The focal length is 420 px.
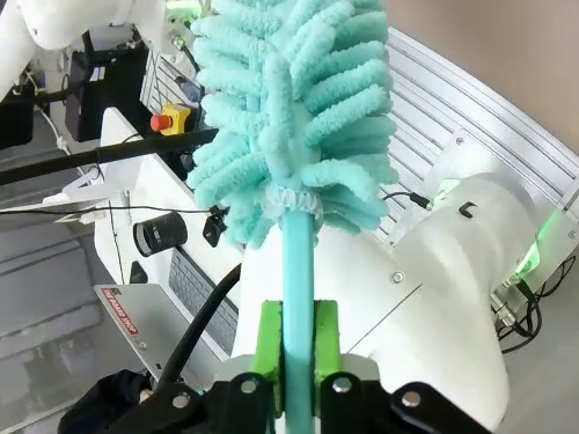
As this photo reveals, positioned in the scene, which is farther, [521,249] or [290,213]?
[521,249]

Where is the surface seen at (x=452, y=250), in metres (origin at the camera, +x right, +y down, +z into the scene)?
(0.144, 0.030, 0.350)

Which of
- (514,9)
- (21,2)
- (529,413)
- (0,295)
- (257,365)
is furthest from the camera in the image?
(0,295)

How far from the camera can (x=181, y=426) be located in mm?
88

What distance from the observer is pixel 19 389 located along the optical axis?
2.668m

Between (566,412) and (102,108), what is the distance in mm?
2642

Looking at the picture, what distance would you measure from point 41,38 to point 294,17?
2.315 ft

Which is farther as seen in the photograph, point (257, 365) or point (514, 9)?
point (514, 9)

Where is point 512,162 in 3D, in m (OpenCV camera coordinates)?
(0.310, -0.076, 0.523)

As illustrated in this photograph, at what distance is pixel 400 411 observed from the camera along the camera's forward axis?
8.8 cm

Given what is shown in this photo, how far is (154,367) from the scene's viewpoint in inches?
32.67

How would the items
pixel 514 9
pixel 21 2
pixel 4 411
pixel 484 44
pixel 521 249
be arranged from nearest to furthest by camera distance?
pixel 514 9 → pixel 484 44 → pixel 521 249 → pixel 21 2 → pixel 4 411

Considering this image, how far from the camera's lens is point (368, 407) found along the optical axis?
0.305ft

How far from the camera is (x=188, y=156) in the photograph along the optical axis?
0.998 metres

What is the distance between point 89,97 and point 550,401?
2582mm

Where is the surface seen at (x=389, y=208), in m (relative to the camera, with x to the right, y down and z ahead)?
(0.166, -0.013, 0.679)

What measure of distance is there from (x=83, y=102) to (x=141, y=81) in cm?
35.8

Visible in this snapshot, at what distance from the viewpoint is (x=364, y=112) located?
116 millimetres

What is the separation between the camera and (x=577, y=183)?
1.531ft

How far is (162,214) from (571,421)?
1553 millimetres

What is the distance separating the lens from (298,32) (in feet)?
0.385

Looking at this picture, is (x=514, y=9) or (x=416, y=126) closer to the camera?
(x=514, y=9)

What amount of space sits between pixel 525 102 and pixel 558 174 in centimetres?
16.8
